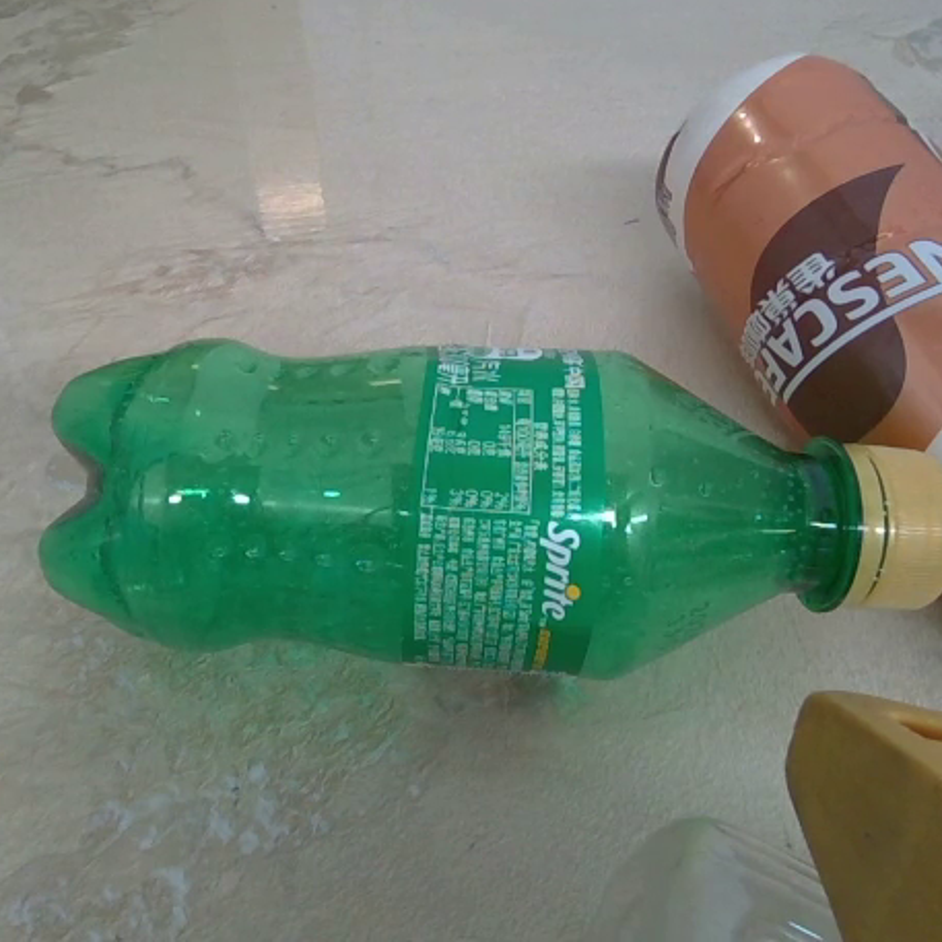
Query: Does a band rising from the image's bottom edge touch the pale yellow cap at 907,528 before it touches the brown-and-white labelled bottle at 848,293?
Result: yes
Query: Which of the gripper's sides, right or left, faces away from the pale yellow cap at 907,528 from the wrist camera's view?
Result: left
Query: To bring the pale yellow cap at 907,528 to the middle of the view, should the viewport pan right or left?
Result: right
